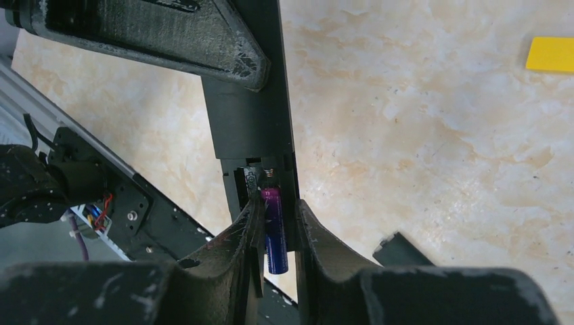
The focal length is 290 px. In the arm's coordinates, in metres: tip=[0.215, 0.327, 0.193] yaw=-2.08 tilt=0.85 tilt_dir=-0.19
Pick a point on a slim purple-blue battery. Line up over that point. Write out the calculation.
Slim purple-blue battery: pixel (275, 244)
Where the gripper would land: (279, 204)
Offset right in the image ≈ 0.001 m
Offset up in the image ≈ -0.018 m
Image right, in the arm's axes = (cos(yaw), sin(yaw)) = (cos(-2.08), sin(-2.08)) = (-0.487, -0.873)
Image up, in the arm's axes = (-sin(yaw), cos(yaw)) = (0.873, -0.487)
Move = offset right * image right + offset up * image up = 0.001 * (-0.487, -0.873) + (-0.018) * (0.873, -0.487) = (-0.016, 0.008) m
New position = tip + move = (0.215, 0.327) + (-0.016, 0.008) = (0.199, 0.335) m
Length of the move = sqrt((-0.016)^2 + 0.008^2) = 0.018 m
Lined up before the move (within 0.02 m)? 0.018 < 0.02, so yes
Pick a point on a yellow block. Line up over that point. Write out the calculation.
Yellow block: pixel (551, 55)
Where the gripper would land: (279, 204)
Offset right in the image ≈ 0.174 m
Offset up in the image ≈ 0.102 m
Image right, in the arm's axes = (cos(yaw), sin(yaw)) = (cos(-2.08), sin(-2.08)) = (-0.487, -0.873)
Image up, in the arm's axes = (-sin(yaw), cos(yaw)) = (0.873, -0.487)
Move = offset right * image right + offset up * image up = 0.174 * (-0.487, -0.873) + 0.102 * (0.873, -0.487) = (0.004, -0.202) m
New position = tip + move = (0.215, 0.327) + (0.004, -0.202) = (0.219, 0.125) m
Length of the move = sqrt(0.004^2 + (-0.202)^2) = 0.202 m
Lined up before the move (within 0.02 m)? 0.202 >= 0.02, so no
